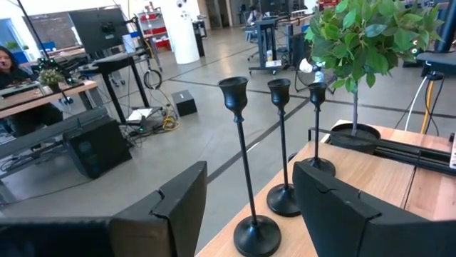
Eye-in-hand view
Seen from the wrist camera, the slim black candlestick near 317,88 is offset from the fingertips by 12.7 cm to the right.
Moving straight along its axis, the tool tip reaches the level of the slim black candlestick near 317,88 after 27.1 cm.
